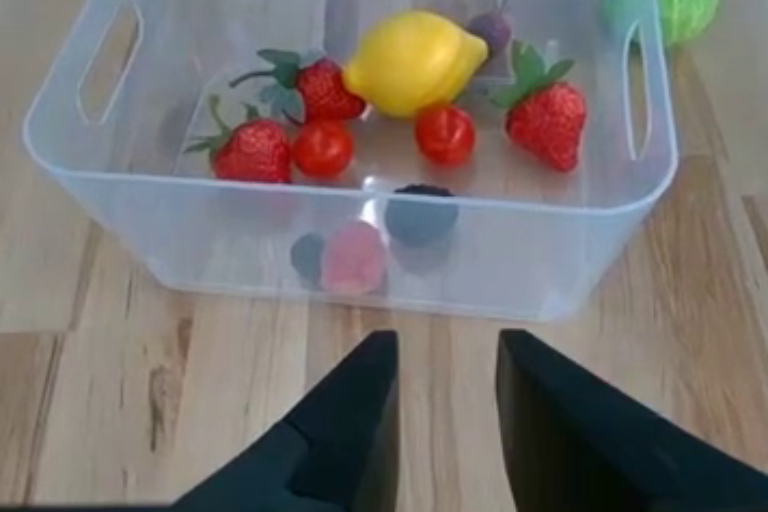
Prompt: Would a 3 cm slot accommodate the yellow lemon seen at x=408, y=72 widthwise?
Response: No

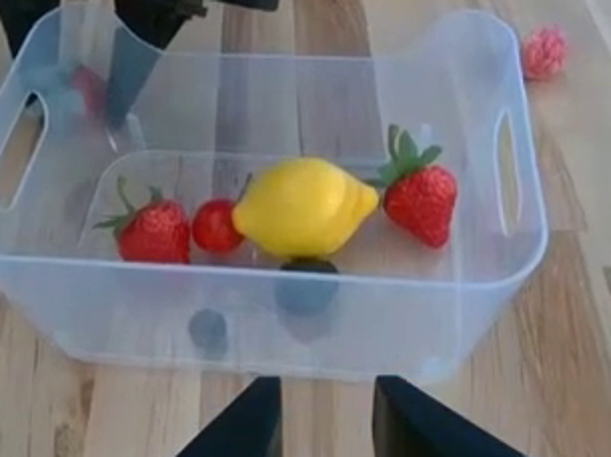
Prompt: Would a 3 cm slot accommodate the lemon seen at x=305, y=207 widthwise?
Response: No

